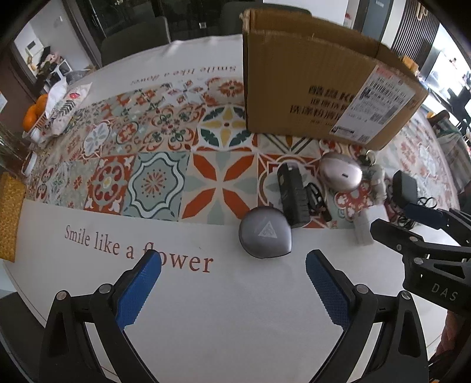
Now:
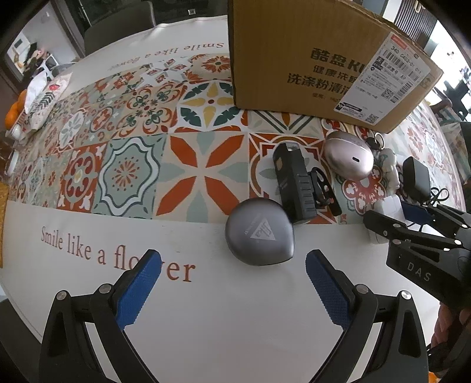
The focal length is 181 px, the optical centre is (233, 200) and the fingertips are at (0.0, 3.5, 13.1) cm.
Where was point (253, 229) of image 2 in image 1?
[260, 229]
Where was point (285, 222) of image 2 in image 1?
[285, 225]
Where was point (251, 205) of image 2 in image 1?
[259, 211]
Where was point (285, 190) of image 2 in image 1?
[286, 200]
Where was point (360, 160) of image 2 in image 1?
[349, 176]
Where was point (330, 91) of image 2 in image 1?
[325, 118]
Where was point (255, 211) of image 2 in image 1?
[262, 216]
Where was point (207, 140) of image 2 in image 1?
[224, 158]
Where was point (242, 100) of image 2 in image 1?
[253, 124]
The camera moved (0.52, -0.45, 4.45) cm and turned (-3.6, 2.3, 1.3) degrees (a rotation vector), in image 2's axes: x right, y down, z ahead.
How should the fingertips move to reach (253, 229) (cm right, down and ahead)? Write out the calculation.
Same point in image 1: (260, 229)
Lens distortion: small
Without the rotation = (260, 229) rotated by (3.6, -2.3, -1.3) degrees = (253, 217)
Parallax in y = 217 - 229 = -12 px
Pixels from centre = 217 - 200 = 17 px
Depth = (focal length * move down - pixels from centre * move ahead) / parallax = (181 * (-0.45) - 17 * 4.45) / (-12) = (-81.45 - 75.65) / (-12) = -157.1 / (-12) = 13.1 cm
Right of the camera = (x - centre x) * depth / focal length = (253 - 233) * 13.1 / 181 = 1.4 cm
Down from the camera = (y - centre y) * depth / focal length = (229 - 200) * 13.1 / 181 = 2.1 cm
From the fingertips = (right, down, depth) - fingertips = (1.4, 2.1, 13.1) - (0.0, 3.5, 13.1) = (1.4, -1.4, 0.0) cm
If I closed now, would that point be between the fingertips? maybe
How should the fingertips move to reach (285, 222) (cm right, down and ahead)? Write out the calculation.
Same point in image 1: (285, 225)
Lens distortion: small
Without the rotation = (285, 225) rotated by (3.6, -2.3, -1.3) degrees = (277, 212)
Parallax in y = 212 - 222 = -10 px
Pixels from centre = 212 - 200 = 12 px
Depth = (focal length * move down - pixels from centre * move ahead) / parallax = (181 * (-0.45) - 12 * 4.45) / (-10) = (-81.45 - 53.4) / (-10) = -134.85 / (-10) = 13.5 cm
Right of the camera = (x - centre x) * depth / focal length = (285 - 233) * 13.5 / 181 = 3.9 cm
Down from the camera = (y - centre y) * depth / focal length = (222 - 200) * 13.5 / 181 = 1.6 cm
From the fingertips = (right, down, depth) - fingertips = (3.9, 1.6, 13.5) - (0.0, 3.5, 13.1) = (3.9, -1.9, 0.4) cm
If I closed now, would that point be between the fingertips? maybe
